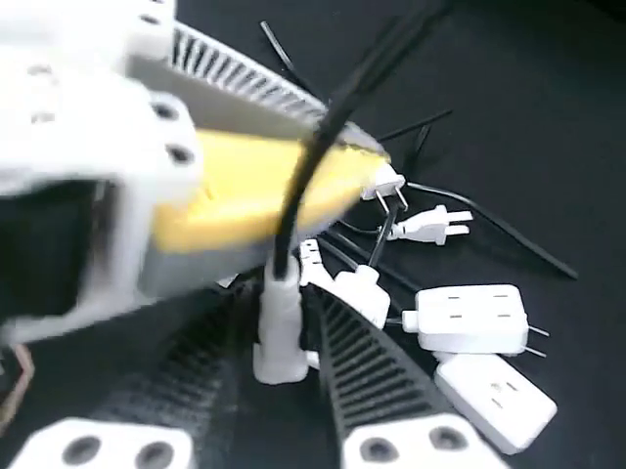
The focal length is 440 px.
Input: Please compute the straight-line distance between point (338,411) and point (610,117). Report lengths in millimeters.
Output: About 341 millimetres.
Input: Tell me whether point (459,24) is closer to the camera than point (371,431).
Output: no
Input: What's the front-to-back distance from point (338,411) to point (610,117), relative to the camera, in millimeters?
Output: Something like 239 millimetres.
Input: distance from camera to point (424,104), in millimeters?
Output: 308 millimetres or so.
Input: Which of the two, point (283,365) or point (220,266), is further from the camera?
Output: That would be point (283,365).
